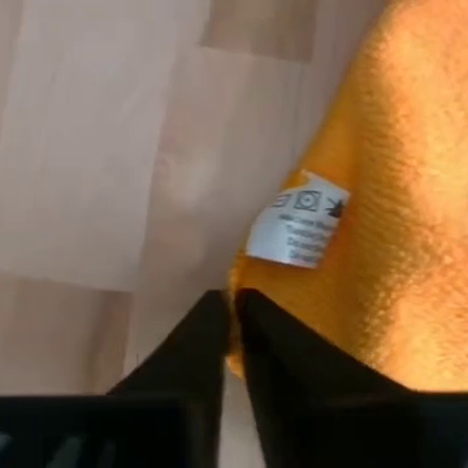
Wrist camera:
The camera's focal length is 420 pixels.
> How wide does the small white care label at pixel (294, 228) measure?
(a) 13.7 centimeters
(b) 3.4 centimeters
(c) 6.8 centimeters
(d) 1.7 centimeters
d
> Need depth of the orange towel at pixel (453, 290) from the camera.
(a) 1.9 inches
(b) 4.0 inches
b
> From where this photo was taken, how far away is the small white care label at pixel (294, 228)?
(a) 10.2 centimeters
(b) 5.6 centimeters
a
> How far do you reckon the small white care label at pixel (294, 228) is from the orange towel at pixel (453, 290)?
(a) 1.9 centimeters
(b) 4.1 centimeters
b
